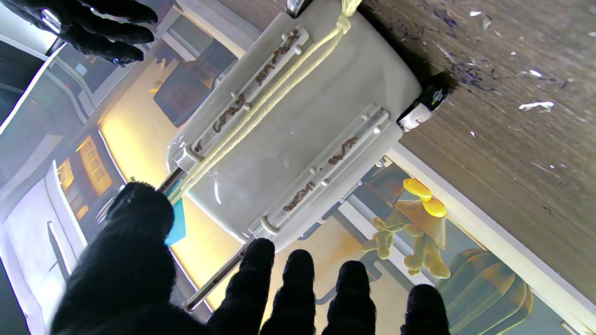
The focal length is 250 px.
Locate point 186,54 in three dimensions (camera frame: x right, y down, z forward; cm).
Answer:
(-29.6, -36.7, 73.5)

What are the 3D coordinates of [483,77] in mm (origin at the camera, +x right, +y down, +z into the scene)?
(158, -84, 205)

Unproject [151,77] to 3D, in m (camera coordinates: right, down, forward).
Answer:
(-0.414, -0.310, 0.760)

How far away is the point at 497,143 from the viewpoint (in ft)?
0.831

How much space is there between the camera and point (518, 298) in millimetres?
408

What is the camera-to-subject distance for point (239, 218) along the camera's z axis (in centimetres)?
28.1

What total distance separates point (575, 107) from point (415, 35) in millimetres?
129

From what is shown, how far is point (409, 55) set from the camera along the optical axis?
0.257 metres

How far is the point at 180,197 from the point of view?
0.265 metres

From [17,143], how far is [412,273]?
132.1 cm

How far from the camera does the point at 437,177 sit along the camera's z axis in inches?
17.63

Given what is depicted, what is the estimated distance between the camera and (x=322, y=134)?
10.38 inches

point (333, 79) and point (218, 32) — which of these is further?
point (218, 32)

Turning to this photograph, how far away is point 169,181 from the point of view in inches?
10.39

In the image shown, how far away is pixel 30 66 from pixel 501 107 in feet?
15.631

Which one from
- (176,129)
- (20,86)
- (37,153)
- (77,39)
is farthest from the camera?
(20,86)

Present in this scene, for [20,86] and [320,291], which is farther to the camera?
[20,86]

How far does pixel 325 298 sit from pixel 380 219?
184 mm

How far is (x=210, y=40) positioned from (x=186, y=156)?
60.4 centimetres

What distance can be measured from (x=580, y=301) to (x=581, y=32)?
0.446m

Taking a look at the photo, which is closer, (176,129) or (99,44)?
(99,44)

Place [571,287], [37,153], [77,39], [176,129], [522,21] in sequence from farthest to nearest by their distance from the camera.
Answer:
[37,153] → [176,129] → [571,287] → [77,39] → [522,21]

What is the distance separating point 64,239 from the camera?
725 mm
